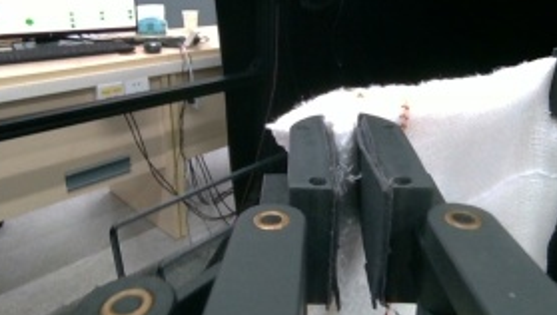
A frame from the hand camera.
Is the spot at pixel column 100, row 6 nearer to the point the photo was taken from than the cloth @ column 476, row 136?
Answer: no
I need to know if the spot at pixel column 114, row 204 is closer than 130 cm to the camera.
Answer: no
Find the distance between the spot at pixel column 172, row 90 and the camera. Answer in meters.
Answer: 1.147
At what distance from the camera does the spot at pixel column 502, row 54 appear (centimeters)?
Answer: 100.2
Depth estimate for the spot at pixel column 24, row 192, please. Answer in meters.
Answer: 1.313
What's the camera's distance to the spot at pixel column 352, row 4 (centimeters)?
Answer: 127.0
